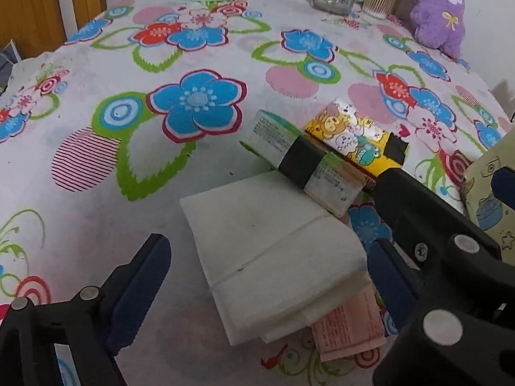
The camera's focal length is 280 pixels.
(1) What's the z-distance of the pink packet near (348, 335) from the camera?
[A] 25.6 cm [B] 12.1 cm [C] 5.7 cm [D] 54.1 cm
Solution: [B] 12.1 cm
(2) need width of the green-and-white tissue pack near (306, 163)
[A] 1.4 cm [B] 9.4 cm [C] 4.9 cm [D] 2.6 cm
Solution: [D] 2.6 cm
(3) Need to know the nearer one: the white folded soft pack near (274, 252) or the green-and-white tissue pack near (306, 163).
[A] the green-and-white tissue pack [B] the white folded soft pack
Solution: [B] the white folded soft pack
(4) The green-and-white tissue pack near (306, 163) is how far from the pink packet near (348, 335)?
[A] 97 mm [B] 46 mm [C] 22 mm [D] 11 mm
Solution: [A] 97 mm
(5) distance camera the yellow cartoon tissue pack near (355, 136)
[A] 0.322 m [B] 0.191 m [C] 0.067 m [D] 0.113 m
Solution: [B] 0.191 m
